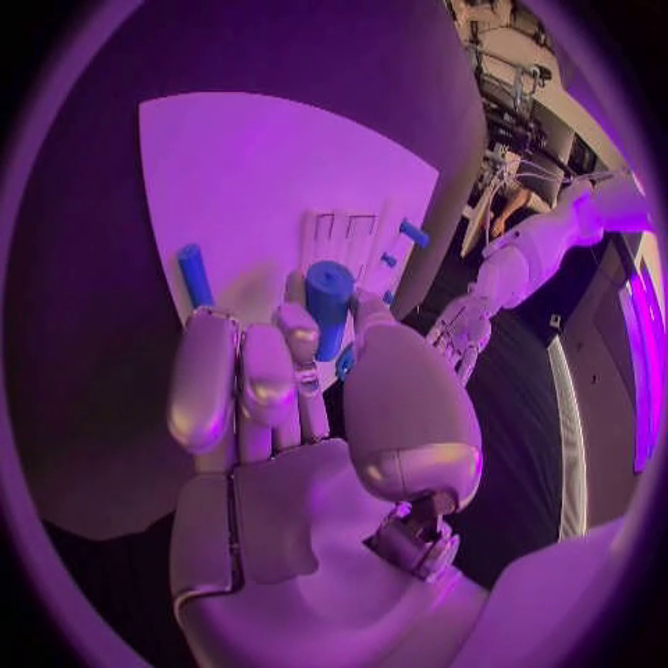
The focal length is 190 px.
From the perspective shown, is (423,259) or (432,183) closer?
(432,183)

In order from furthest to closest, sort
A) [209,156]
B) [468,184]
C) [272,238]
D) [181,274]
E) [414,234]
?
[468,184] → [414,234] → [272,238] → [181,274] → [209,156]

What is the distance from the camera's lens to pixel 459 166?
0.999 feet

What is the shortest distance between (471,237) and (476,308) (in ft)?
3.930

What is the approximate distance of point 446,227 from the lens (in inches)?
17.38

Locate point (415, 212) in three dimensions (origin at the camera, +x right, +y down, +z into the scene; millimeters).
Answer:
(143, -161, 268)

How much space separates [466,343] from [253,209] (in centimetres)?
39.8

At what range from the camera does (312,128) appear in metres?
0.104

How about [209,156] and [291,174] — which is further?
[291,174]

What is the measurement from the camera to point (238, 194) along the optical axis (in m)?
0.099

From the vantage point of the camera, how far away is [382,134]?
0.472 feet

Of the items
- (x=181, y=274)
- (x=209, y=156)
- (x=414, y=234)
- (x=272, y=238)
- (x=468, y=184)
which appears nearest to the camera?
(x=209, y=156)

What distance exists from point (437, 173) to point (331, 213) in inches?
10.26

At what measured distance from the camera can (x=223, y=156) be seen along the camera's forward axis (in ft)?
0.262

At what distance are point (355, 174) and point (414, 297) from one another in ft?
1.562

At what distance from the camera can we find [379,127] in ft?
0.450

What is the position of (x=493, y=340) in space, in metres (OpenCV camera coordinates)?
(1.384, 0.050, 1.225)

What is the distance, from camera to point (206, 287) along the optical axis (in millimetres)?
102

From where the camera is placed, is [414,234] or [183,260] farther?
[414,234]

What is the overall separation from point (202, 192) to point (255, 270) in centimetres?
6.5

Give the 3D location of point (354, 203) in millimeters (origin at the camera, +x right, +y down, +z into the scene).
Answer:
(25, -106, 174)

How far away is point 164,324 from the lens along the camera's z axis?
0.104m
